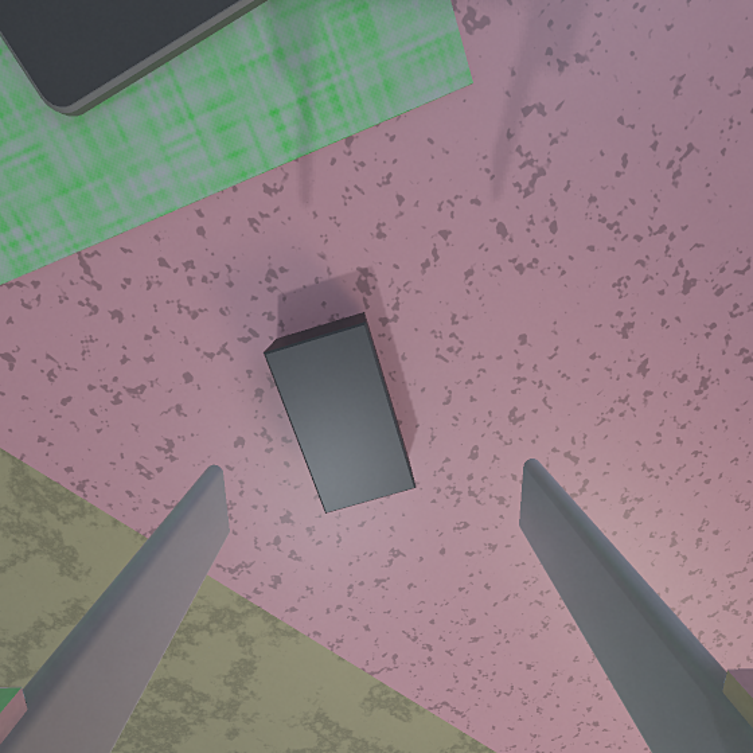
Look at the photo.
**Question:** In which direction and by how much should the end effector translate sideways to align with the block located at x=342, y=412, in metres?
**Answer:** left 0.015 metres

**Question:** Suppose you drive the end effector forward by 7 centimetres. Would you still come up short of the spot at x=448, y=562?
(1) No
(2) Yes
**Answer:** 2

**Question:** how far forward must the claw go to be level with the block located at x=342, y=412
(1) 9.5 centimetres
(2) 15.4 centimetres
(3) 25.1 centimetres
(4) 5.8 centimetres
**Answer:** 1

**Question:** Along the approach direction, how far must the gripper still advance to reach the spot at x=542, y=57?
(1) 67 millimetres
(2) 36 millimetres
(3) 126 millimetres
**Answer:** 3

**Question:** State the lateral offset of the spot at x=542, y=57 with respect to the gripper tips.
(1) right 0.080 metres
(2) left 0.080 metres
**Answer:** 1

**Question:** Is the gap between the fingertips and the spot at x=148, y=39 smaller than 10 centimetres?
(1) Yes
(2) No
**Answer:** 2

